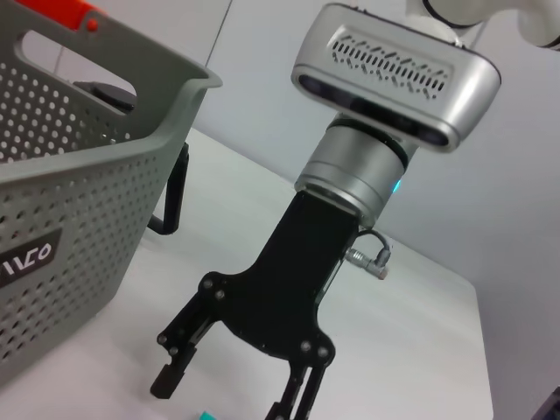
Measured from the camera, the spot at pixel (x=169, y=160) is 0.361 meters away.
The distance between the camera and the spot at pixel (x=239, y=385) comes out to 0.396 meters.
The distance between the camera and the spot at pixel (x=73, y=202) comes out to 0.263 meters.
